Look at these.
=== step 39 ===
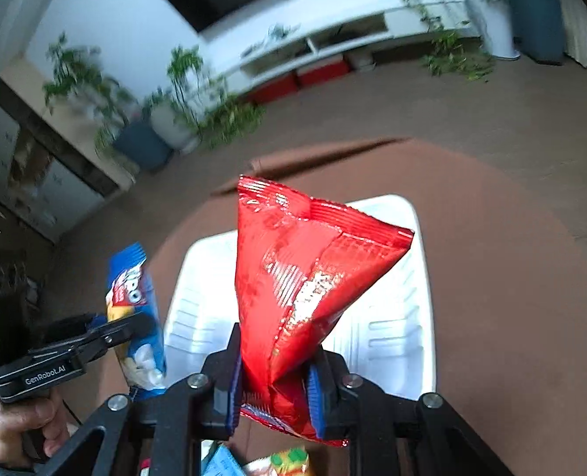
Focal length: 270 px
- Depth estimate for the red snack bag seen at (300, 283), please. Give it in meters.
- 0.08m
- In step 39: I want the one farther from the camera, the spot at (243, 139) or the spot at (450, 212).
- The spot at (243, 139)
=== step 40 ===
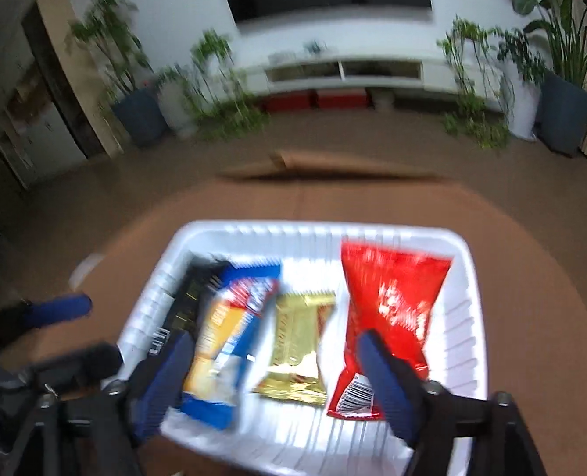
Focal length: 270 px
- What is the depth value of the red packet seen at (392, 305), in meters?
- 0.13m
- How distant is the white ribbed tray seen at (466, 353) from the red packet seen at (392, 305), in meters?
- 0.06m
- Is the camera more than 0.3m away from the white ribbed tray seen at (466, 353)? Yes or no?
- No
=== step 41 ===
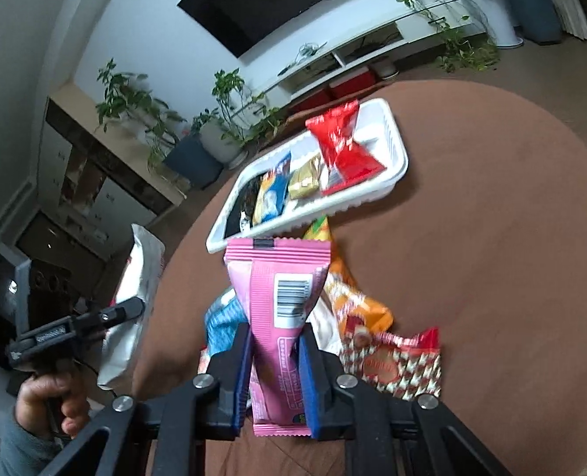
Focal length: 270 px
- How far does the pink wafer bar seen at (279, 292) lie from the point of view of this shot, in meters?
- 0.10m
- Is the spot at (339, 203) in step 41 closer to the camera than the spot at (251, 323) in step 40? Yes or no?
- No
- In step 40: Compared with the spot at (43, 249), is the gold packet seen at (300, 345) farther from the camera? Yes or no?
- No
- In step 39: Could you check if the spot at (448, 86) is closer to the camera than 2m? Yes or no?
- Yes
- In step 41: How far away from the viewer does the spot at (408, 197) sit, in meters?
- 0.20m
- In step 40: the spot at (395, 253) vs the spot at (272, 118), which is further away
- The spot at (272, 118)
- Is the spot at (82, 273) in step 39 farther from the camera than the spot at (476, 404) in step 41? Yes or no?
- Yes
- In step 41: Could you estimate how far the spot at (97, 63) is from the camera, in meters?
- 1.63m
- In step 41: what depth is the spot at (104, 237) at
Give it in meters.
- 3.20m
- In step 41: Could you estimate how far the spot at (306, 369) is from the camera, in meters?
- 0.08m
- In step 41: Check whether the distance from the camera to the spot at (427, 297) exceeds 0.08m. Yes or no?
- Yes
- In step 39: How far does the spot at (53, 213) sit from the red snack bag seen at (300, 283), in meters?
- 3.91m
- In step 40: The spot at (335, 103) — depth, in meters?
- 1.50m
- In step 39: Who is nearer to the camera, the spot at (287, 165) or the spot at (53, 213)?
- The spot at (287, 165)
